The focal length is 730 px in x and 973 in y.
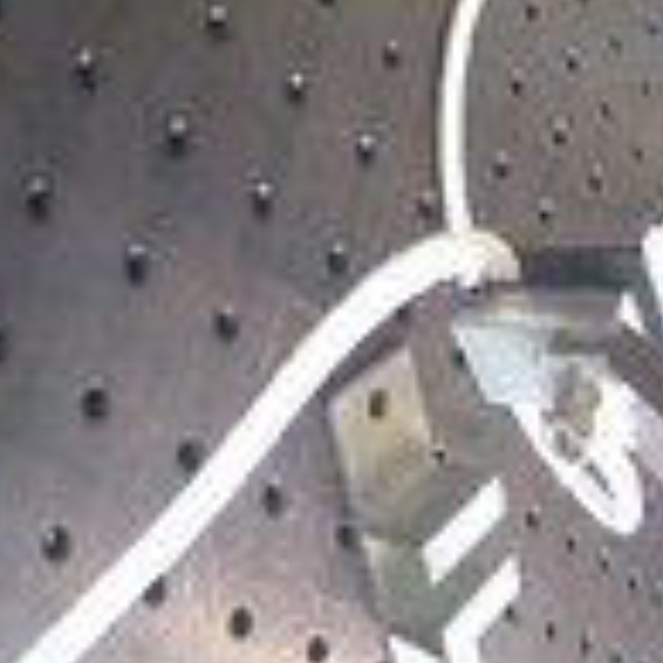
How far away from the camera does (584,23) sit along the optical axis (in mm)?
256

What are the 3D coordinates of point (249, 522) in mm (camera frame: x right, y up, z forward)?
(-20, -35, 172)

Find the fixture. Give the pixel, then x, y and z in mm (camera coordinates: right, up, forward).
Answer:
(434, 543), at (24, -38, 169)

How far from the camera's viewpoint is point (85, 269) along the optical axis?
0.490ft

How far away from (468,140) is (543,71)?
46 millimetres

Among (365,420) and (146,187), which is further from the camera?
(365,420)

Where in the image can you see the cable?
[365, 297]

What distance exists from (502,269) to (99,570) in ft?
0.318

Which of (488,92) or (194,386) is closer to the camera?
(194,386)

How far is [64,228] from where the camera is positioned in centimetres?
14.7

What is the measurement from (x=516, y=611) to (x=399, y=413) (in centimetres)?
7.7

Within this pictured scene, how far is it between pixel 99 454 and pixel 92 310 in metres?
0.023

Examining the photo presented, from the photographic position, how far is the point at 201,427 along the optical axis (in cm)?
16.5

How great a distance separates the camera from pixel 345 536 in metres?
0.194

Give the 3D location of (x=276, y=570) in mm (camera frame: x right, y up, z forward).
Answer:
(-14, -44, 176)

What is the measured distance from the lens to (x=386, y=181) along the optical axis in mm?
197

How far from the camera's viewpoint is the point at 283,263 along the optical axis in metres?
0.178

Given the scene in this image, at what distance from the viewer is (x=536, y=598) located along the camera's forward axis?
9.23 inches

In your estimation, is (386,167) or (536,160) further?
(536,160)
